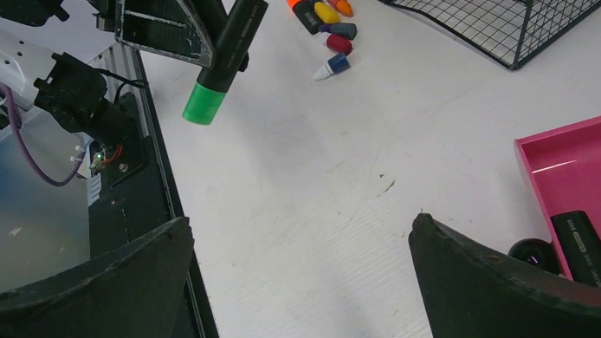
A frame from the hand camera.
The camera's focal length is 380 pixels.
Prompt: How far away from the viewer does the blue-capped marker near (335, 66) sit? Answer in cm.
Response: 49.1 centimetres

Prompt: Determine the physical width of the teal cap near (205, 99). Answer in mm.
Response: 22 millimetres

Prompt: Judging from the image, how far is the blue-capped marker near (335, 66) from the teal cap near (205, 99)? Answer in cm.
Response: 25.3 centimetres

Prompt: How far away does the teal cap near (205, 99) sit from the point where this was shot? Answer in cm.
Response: 28.3 centimetres

